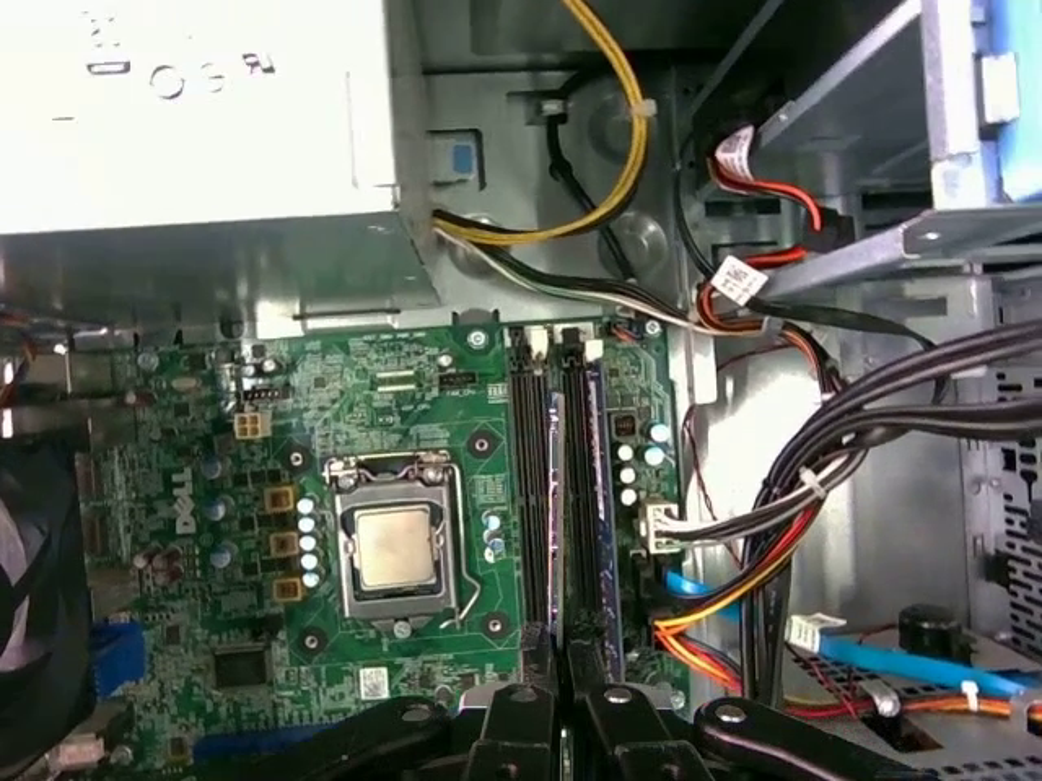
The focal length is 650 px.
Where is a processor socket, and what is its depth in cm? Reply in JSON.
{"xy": [396, 544], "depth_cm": 25.9}
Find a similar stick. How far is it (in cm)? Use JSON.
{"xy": [604, 487], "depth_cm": 24.7}
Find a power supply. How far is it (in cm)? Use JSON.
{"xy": [197, 113], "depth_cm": 12.0}
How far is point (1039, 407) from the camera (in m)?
0.176
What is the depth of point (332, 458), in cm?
26.0
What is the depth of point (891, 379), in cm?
20.7
